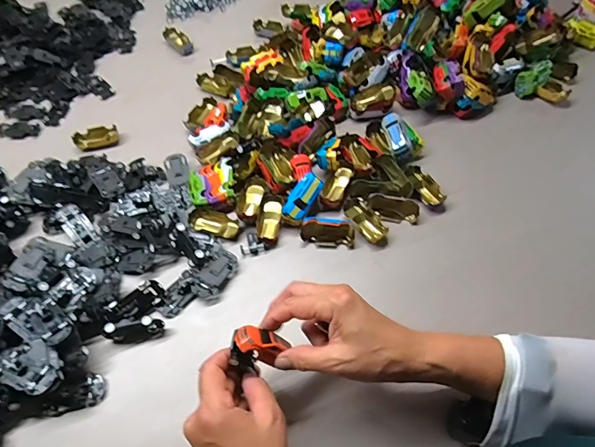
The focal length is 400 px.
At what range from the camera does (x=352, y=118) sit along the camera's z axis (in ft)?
2.049

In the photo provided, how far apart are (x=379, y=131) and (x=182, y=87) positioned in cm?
33.7

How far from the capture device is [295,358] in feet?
1.085

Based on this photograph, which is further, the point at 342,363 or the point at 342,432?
the point at 342,432

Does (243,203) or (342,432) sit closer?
(342,432)

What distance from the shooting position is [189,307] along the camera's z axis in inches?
17.90

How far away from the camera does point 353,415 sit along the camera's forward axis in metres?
0.389

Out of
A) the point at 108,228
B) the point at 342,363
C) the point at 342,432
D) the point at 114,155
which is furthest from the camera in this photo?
the point at 114,155

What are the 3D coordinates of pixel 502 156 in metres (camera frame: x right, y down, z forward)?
(0.315, -0.099, 0.642)

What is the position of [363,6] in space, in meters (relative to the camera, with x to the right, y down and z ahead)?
(0.106, -0.345, 0.702)

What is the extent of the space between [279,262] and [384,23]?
45.0 cm

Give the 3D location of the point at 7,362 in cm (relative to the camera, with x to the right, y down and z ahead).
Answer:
(-28.1, 13.5, 36.7)

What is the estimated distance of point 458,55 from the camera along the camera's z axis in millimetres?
645

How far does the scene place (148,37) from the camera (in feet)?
2.528

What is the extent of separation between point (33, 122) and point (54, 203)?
194 millimetres

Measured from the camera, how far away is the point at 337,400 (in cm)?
39.5

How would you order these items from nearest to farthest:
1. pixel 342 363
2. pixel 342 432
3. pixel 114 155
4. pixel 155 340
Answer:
pixel 342 363
pixel 342 432
pixel 155 340
pixel 114 155

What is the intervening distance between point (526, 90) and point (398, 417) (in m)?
0.515

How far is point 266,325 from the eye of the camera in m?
0.349

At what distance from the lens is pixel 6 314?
40.6 cm

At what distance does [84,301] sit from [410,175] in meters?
0.432

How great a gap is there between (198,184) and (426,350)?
1.144 ft

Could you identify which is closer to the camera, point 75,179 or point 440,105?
point 75,179
